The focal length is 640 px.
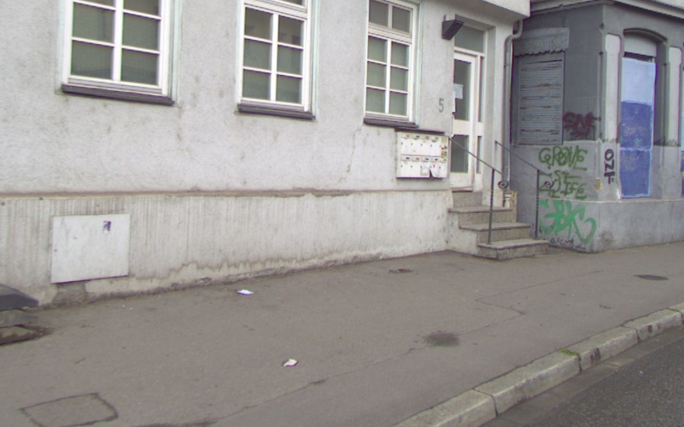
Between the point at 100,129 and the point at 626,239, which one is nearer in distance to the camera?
the point at 100,129

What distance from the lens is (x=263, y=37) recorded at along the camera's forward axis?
693 centimetres

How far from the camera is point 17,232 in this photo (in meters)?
4.84

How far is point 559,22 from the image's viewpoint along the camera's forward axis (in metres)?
10.9

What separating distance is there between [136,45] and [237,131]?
54.3 inches

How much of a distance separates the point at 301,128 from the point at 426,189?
2.49m

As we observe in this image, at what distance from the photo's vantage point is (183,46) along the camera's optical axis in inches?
238

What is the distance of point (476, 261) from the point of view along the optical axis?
8723 millimetres

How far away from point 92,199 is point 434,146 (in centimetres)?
519

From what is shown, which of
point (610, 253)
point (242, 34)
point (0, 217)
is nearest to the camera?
point (0, 217)

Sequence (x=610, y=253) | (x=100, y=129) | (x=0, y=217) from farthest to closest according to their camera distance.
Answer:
(x=610, y=253) → (x=100, y=129) → (x=0, y=217)

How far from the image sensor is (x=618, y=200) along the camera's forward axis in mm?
10674

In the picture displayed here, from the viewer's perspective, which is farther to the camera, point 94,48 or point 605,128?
point 605,128

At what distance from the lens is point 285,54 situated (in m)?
7.29

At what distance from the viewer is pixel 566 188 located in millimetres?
10974

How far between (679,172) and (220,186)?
28.9ft

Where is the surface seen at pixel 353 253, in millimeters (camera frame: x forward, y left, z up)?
(8036, -123, -466)

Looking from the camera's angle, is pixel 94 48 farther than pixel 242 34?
No

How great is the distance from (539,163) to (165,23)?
7.40 m

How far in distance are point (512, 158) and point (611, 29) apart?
2.46 meters

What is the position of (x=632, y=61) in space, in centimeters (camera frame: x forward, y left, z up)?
(1119, -474, 244)

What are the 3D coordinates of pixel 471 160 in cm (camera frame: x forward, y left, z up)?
(1041, -199, 82)

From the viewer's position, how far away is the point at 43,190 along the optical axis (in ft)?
16.7
